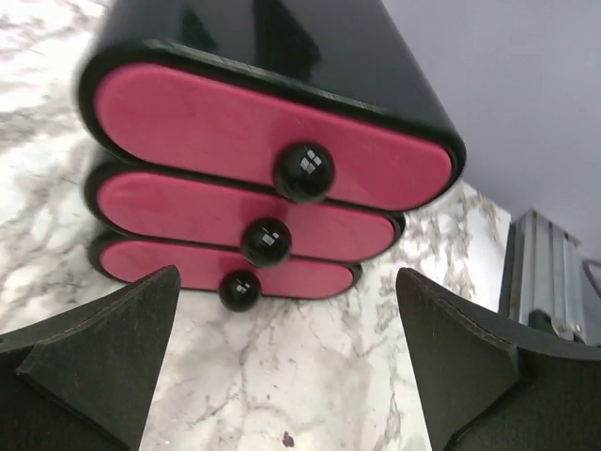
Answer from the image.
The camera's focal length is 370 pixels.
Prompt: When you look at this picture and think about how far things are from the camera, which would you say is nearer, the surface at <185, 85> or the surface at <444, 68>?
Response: The surface at <185, 85>

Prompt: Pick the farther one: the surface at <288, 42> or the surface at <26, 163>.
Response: The surface at <26, 163>

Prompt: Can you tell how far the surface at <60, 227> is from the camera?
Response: ~10.7 inches

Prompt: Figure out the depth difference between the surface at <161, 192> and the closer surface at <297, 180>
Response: ~1.0 inches

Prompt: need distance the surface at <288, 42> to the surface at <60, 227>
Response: ~8.5 inches

